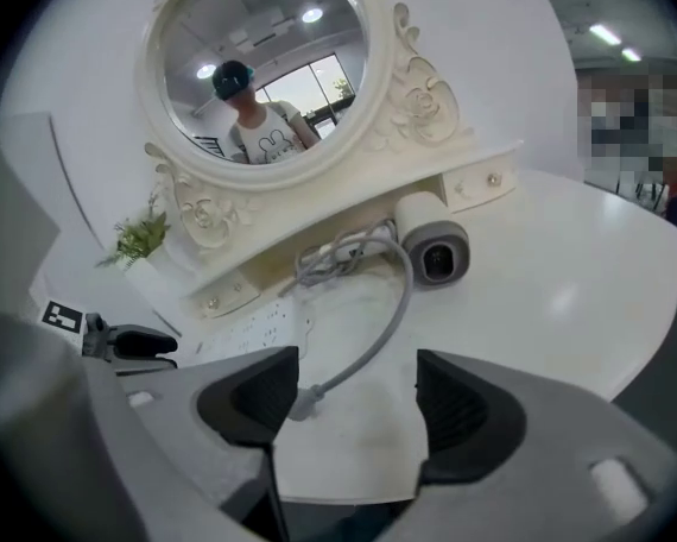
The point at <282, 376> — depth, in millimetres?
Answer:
Approximately 75 mm.
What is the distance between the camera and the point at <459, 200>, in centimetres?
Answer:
Its depth is about 23.3 cm.
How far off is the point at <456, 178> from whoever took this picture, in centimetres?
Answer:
I'd say 21.8 cm.
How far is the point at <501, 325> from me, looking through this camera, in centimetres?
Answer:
11.3 cm, roughly.
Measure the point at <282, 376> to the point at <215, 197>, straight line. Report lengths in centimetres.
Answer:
40.9 cm or so.
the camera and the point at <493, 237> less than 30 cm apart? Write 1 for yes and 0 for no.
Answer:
1
